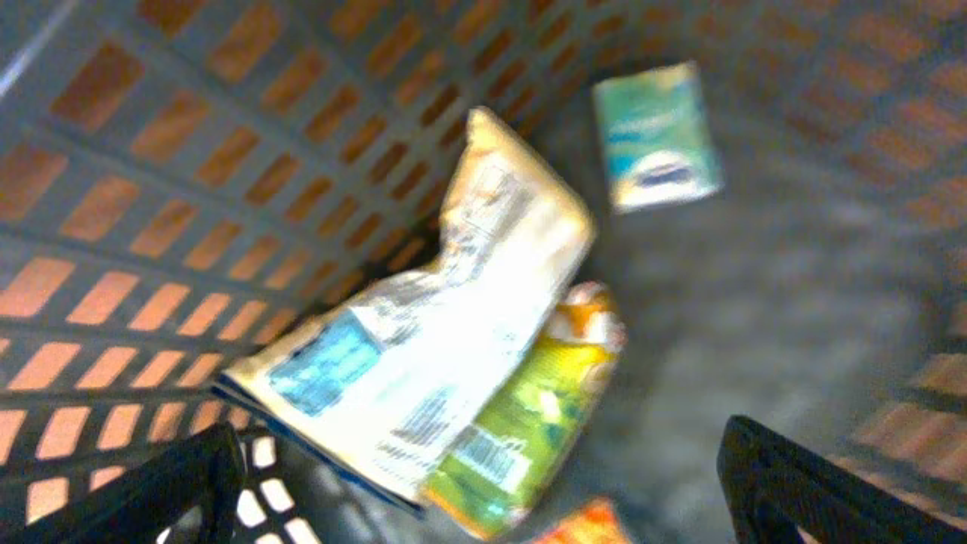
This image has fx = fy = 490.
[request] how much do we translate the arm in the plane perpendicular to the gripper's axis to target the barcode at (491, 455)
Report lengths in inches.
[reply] 0.1 inches to the right, 4.4 inches down.
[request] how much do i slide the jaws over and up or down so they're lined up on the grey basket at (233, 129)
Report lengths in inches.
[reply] 3.5 inches to the left, 1.7 inches up.
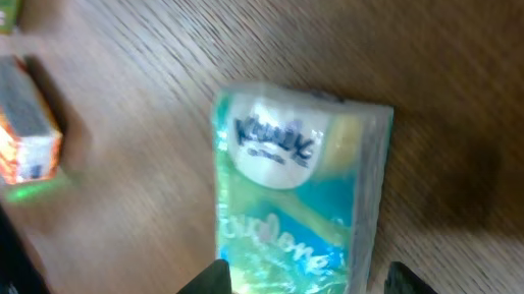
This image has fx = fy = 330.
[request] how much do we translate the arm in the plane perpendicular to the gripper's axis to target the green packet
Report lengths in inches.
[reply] 7.3 inches to the left, 2.9 inches up.
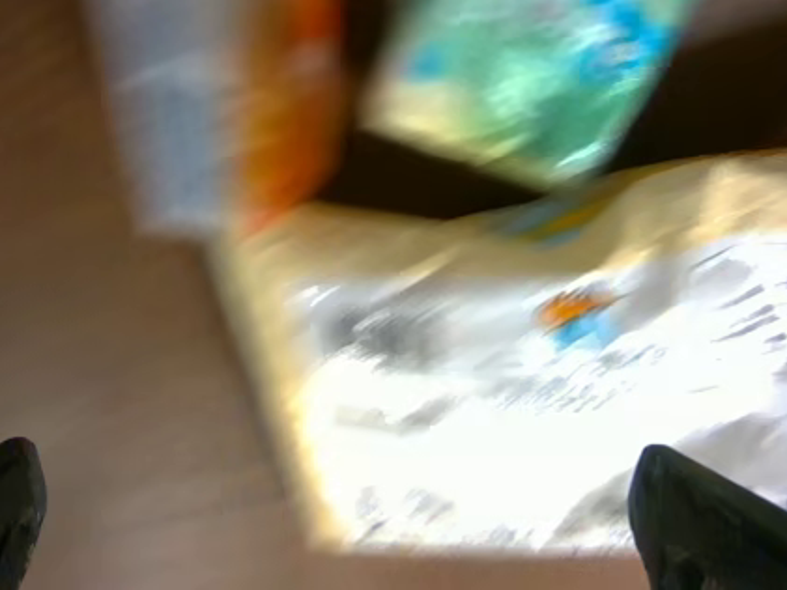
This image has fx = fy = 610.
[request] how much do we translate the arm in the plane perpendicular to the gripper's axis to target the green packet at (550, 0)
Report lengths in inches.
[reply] 1.7 inches to the right, 2.6 inches up.
